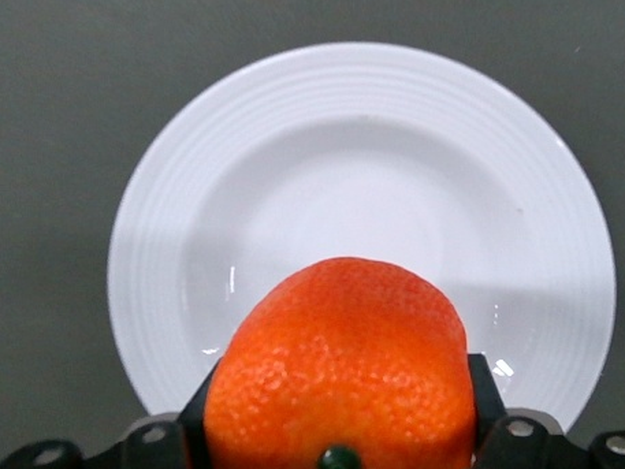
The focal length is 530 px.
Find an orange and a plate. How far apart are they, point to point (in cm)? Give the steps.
Orange: pixel (338, 414), depth ≈ 10.8 cm
Plate: pixel (375, 151), depth ≈ 24.2 cm
Gap in the image plane ≈ 6.7 cm
Depth gap = 24.2 - 10.8 = 13.4 cm
Straight-line distance = √(gap in the image plane² + depth gap²) = √(6.7² + 13.4²) = 15.0 cm
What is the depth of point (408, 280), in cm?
14.4
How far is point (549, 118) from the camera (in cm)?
25.0
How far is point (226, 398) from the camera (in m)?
0.11
